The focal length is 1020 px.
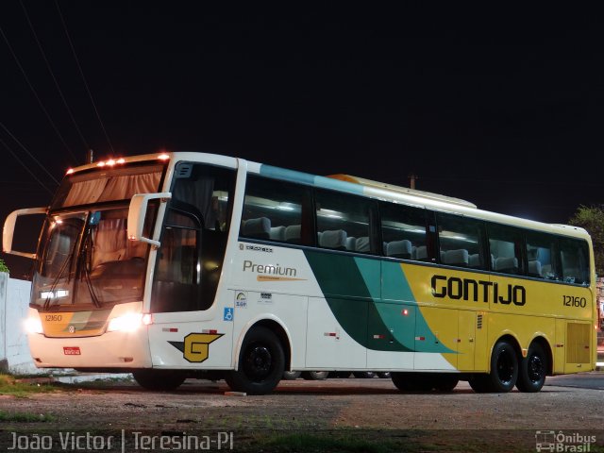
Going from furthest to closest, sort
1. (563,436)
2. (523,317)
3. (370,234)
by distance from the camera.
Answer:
1. (523,317)
2. (370,234)
3. (563,436)

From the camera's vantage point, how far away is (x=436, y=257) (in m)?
18.9

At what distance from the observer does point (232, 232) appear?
14883mm

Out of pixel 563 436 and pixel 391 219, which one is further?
pixel 391 219

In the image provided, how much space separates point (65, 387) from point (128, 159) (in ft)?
12.2

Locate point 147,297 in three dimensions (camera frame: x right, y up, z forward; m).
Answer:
(-2.09, -0.96, 13.84)

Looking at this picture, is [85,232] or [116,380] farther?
[116,380]

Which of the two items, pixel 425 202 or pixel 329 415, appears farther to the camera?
pixel 425 202

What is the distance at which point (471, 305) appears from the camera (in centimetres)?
1969

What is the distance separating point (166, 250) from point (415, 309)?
583 cm

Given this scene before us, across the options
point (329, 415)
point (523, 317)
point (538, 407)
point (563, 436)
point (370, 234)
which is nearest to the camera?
point (563, 436)

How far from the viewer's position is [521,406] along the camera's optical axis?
48.0 ft

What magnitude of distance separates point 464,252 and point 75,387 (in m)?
7.83

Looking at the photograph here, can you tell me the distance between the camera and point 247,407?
12.4m

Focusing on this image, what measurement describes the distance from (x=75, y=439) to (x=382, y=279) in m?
10.1

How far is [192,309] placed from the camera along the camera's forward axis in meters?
14.4

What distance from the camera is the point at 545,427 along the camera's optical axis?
35.2 feet

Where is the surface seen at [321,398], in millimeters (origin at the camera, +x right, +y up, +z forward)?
(283, -2516, 14938)

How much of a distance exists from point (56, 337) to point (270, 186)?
3.89 metres

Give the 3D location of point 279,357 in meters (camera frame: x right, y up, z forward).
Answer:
(-0.34, -2.00, 15.67)

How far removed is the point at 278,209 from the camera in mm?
15711

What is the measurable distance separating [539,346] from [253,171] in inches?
355

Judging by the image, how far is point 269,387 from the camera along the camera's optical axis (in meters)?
15.4
